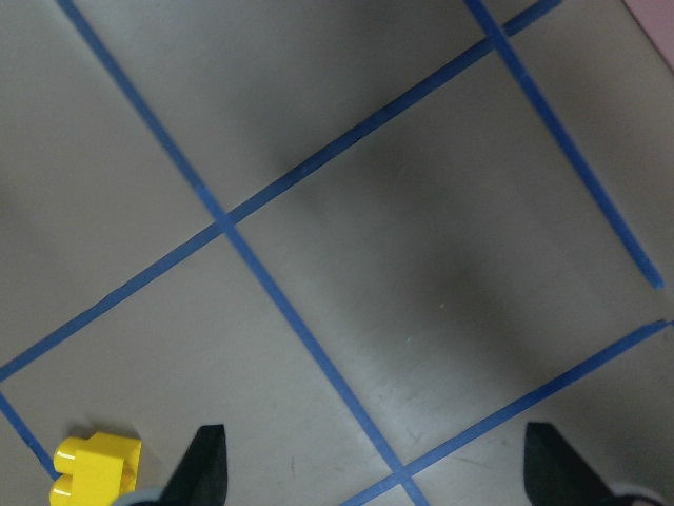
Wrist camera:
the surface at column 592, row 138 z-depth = 34.7 cm.
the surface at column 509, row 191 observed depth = 35.4 cm.
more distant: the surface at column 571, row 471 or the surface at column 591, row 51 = The surface at column 591, row 51.
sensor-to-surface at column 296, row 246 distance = 36.6 cm.
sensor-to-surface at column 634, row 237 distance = 35.4 cm.
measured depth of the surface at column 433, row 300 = 36.7 cm.
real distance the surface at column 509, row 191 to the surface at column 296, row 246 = 16.0 cm.
